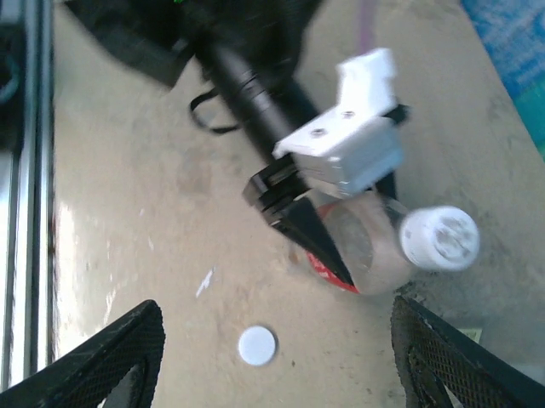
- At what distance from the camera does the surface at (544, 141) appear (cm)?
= 54.6
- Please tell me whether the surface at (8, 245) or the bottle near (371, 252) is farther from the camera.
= surface at (8, 245)
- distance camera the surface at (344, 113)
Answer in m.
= 0.172
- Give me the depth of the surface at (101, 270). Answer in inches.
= 14.1
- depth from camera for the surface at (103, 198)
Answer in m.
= 0.385
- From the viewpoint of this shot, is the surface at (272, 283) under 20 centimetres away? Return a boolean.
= false
